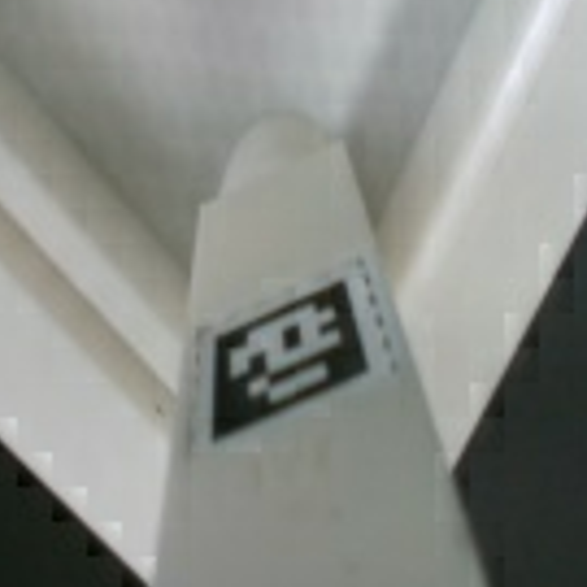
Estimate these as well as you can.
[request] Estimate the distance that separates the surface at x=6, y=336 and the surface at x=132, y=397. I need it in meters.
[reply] around 0.027 meters
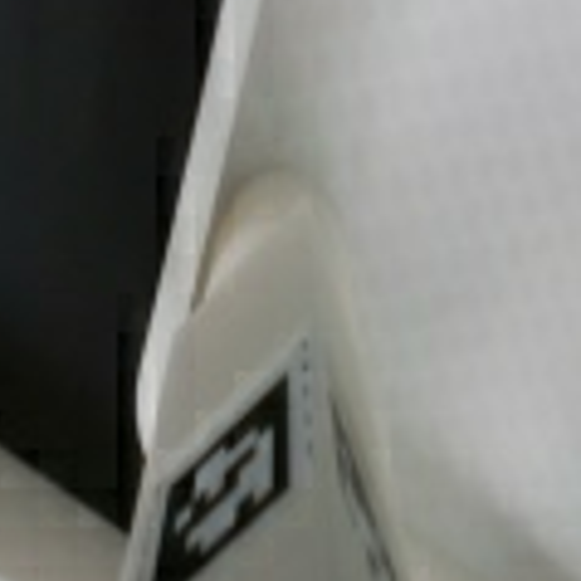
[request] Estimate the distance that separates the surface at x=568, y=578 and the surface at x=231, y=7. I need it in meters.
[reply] around 0.121 meters
